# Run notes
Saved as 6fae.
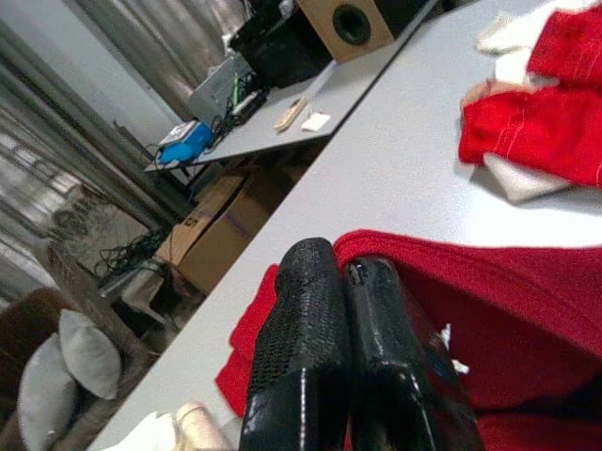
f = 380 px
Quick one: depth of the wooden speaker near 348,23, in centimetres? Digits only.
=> 96.7
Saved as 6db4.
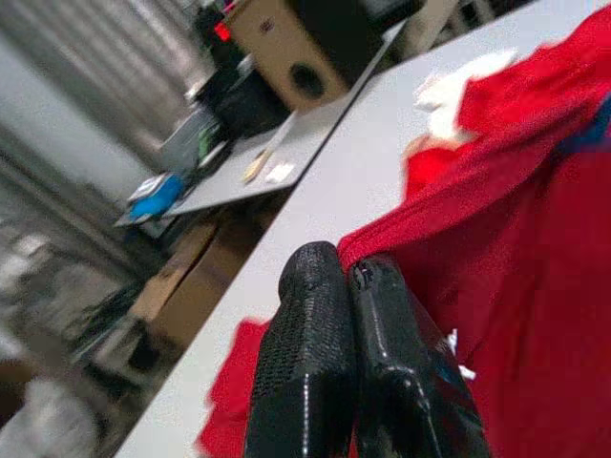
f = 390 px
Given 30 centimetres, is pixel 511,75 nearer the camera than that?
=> no
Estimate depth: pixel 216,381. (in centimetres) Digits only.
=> 48.4
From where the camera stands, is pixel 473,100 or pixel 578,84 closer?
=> pixel 578,84
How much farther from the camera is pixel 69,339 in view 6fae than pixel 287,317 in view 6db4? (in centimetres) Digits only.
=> 113.8
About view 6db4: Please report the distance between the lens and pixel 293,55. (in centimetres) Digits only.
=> 99.5
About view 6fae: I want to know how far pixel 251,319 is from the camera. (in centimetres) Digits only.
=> 45.4
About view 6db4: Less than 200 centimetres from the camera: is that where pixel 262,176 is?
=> yes
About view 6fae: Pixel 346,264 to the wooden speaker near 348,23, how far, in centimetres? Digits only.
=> 103.1
